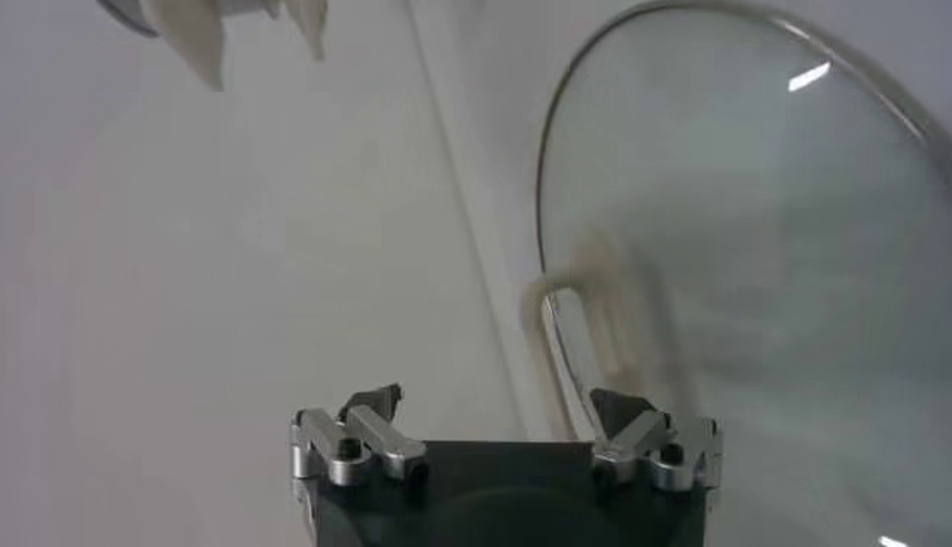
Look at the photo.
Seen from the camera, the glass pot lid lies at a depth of 16.8 centimetres.
